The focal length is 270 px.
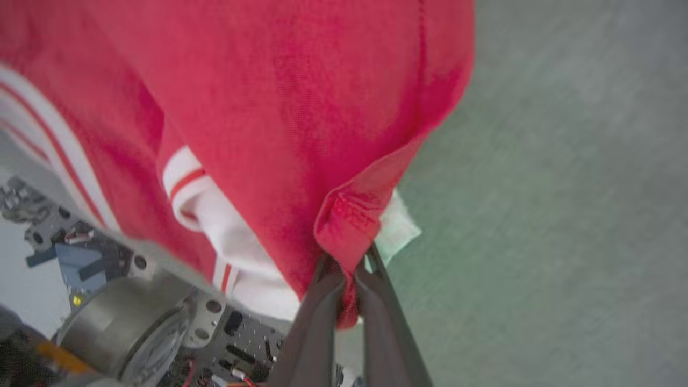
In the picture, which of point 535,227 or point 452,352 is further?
point 452,352

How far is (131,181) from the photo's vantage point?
132 millimetres

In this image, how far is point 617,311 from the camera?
4.72 inches

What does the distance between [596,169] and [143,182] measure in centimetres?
20.3

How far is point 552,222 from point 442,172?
0.051m

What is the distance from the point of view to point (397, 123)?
10.1 cm

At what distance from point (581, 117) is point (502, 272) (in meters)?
0.072

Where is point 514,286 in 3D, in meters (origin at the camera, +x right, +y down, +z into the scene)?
(0.081, 0.045, 0.123)

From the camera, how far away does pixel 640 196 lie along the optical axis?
100 mm

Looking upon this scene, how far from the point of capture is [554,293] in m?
0.121

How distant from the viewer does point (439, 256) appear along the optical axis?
0.125 metres

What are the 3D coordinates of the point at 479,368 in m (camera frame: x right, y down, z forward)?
(0.078, 0.101, 0.148)

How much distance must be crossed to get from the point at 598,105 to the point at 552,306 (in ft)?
0.304

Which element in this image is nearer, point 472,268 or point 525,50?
point 525,50

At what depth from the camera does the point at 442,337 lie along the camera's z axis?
0.473ft

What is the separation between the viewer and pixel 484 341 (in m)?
0.140

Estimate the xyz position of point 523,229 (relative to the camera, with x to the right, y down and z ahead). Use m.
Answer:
(0.078, 0.016, 0.113)

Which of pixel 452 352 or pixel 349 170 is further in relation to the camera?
pixel 452 352

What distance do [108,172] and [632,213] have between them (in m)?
0.237

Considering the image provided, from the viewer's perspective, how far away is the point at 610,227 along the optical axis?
0.106 m

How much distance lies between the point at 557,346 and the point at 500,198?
0.094 meters
